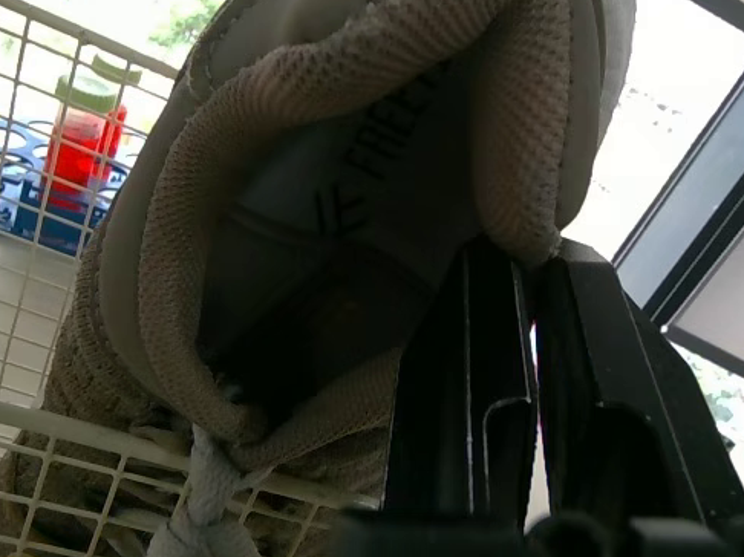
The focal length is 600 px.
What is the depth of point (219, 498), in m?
0.104
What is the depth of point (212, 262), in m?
0.098
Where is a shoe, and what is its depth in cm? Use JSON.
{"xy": [414, 121], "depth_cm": 8.8}
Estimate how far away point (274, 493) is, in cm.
11.8
